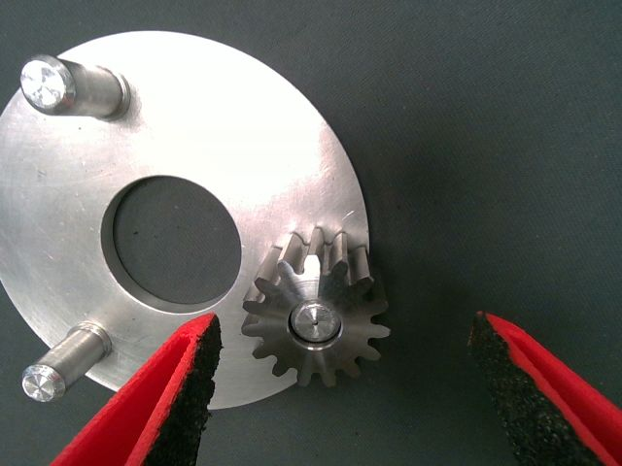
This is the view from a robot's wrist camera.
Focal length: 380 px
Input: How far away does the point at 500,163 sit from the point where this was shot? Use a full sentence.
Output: The point at 500,163 sits 11.9 cm from the camera.
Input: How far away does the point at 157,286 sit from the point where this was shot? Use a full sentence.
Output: The point at 157,286 sits 13.8 cm from the camera.
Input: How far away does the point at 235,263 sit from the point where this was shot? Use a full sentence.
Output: The point at 235,263 sits 13.3 cm from the camera.
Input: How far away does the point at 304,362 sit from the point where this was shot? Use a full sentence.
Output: The point at 304,362 sits 10.6 cm from the camera.
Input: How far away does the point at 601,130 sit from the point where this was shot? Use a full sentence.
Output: The point at 601,130 sits 11.4 cm from the camera.
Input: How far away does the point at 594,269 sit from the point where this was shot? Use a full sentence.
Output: The point at 594,269 sits 12.7 cm from the camera.
